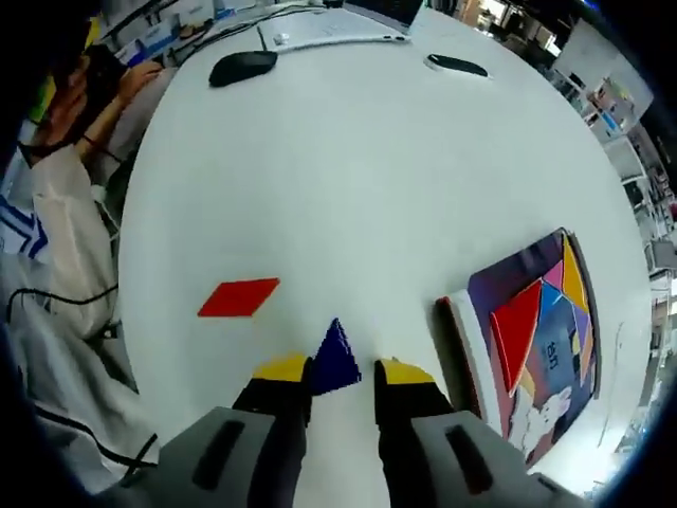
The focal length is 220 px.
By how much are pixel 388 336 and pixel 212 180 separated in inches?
7.09

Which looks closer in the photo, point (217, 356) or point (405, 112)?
point (217, 356)

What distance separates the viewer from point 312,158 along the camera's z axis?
0.162 m

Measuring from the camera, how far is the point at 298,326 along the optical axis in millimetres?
128

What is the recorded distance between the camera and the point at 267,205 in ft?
0.492

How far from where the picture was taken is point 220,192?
0.504ft

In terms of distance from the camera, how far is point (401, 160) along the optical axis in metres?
0.163

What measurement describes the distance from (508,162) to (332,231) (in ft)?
0.657

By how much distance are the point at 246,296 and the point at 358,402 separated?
0.097m

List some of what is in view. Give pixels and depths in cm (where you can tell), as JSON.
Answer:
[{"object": "blue triangle", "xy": [336, 358], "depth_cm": 11.8}, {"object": "black mouse", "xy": [242, 69]}, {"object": "red parallelogram", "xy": [239, 297], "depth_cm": 13.2}, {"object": "pattern sheet", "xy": [529, 349]}, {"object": "laptop", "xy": [339, 23]}, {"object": "white table", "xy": [349, 180], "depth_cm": 15.6}]

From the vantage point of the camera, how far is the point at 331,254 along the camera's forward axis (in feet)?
0.462

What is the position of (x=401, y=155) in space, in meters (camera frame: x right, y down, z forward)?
(0.048, -0.082, 0.165)

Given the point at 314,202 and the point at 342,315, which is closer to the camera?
the point at 342,315

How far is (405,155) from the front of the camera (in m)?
0.165

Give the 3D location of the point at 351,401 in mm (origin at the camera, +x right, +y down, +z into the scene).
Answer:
(6, 89, 116)

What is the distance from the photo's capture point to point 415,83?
0.203 m

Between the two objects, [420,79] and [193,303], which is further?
[420,79]

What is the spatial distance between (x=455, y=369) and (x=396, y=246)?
0.094 metres
